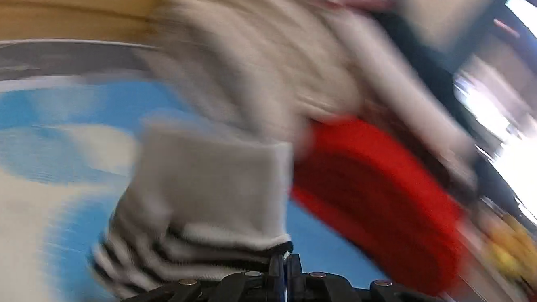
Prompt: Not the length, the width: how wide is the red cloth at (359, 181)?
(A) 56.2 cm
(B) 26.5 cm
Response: B

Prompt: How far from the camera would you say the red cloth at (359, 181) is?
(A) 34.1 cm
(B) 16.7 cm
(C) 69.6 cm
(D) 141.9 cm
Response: C

